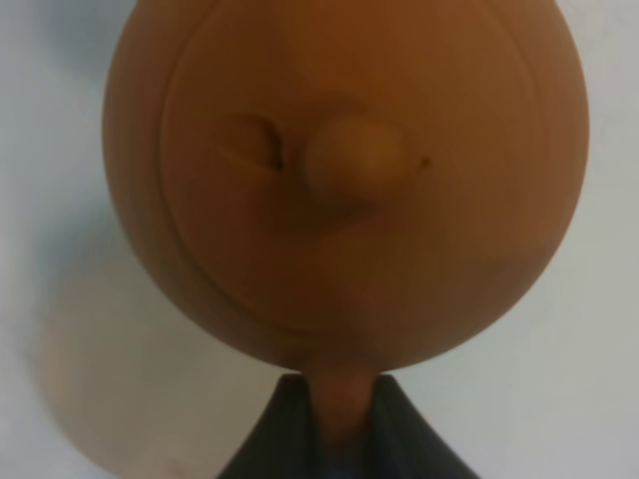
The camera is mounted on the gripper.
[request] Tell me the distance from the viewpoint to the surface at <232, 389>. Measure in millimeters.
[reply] 256mm from the camera.
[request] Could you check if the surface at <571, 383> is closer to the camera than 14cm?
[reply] no
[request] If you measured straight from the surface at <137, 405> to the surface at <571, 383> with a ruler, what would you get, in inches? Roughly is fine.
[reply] Around 7in, point to point.
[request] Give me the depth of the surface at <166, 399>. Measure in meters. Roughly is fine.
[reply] Depth: 0.26m.
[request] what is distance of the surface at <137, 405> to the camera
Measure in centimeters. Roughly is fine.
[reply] 26cm, roughly.
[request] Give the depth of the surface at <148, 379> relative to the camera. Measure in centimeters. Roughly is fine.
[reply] Roughly 26cm.
